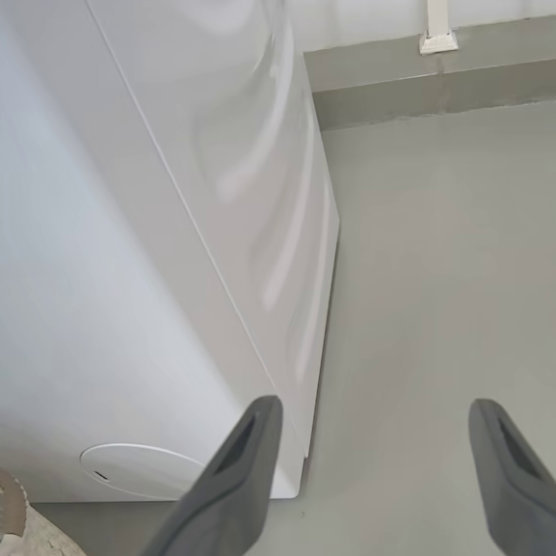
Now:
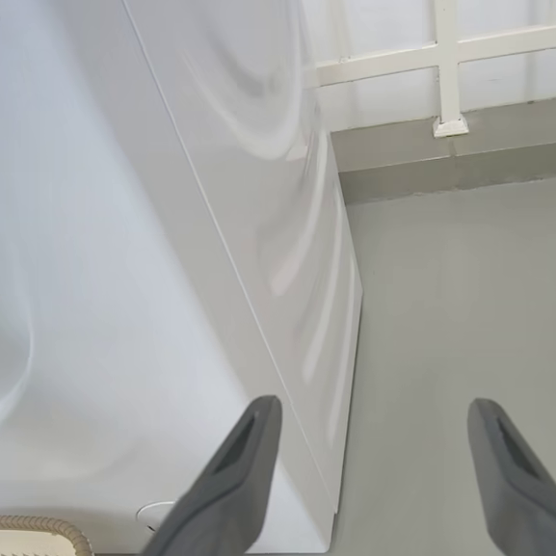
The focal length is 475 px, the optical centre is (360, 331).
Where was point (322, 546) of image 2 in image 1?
[291, 492]
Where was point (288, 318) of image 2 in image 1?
[241, 235]
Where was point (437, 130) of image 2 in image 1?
[424, 46]
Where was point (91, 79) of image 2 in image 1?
out of view
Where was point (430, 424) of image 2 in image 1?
[410, 363]
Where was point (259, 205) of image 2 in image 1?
[196, 87]
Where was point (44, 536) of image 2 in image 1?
out of view
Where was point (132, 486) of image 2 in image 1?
[67, 430]
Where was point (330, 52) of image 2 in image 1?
out of view
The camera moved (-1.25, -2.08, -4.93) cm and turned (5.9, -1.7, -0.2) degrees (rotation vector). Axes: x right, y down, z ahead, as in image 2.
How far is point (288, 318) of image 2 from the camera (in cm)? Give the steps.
Match in image 1: (241, 235)
Lens distortion: small
With the camera's turn undone = (241, 235) rotated by (-5.9, 1.7, 0.2) degrees = (258, 285)
Parallax in y = 285 - 318 = -33 px
Pixels from centre = 285 - 331 = -46 px
Depth = (focal length · move down - pixels from centre · move ahead) / parallax = (475 · (-2.08) - (-46) · (-4.93)) / (-33) = (-988 - 226.78) / (-33) = -1214.78 / (-33) = 36.8 cm
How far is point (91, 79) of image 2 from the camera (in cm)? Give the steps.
Match in image 1: out of view, so can't triangulate
Depth by eye ≈ 17.0 cm
